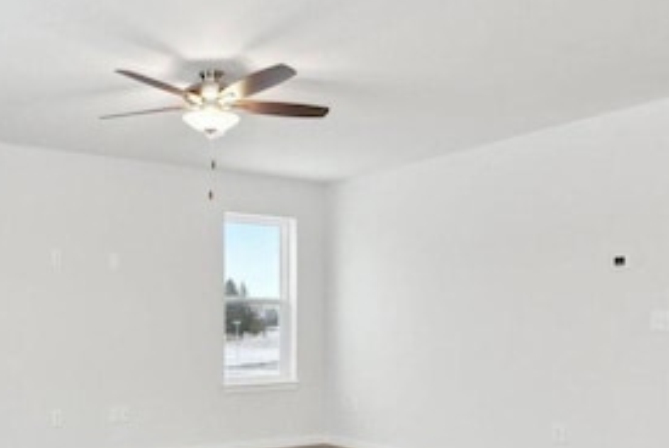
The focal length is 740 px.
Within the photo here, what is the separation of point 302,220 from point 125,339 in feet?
7.35

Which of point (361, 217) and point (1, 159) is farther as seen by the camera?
point (361, 217)

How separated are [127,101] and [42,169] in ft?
5.03

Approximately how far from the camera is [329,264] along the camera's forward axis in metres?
7.48

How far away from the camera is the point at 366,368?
6.96m

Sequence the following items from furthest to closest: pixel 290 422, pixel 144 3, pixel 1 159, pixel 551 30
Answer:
1. pixel 290 422
2. pixel 1 159
3. pixel 551 30
4. pixel 144 3

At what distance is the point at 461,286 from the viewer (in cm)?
626

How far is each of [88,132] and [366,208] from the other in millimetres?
2830

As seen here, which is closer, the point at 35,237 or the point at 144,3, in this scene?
the point at 144,3

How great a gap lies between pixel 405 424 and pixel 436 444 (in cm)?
38

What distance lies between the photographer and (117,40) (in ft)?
12.0

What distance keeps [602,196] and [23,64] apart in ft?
12.6

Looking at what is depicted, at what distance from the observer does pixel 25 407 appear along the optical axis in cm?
538

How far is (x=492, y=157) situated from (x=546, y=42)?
214 cm

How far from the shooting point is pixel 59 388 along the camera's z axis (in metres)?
5.59

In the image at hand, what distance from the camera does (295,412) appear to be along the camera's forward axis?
23.3ft

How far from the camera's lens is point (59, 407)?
5561 millimetres

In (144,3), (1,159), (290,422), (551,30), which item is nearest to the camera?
(144,3)

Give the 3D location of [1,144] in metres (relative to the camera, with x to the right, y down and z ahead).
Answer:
(-2.60, -0.63, 5.52)

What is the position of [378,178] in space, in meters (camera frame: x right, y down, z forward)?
(0.36, -0.38, 7.10)

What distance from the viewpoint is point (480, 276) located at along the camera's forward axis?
6.14 meters

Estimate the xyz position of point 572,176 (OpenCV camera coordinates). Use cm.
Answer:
(161, -29, 565)
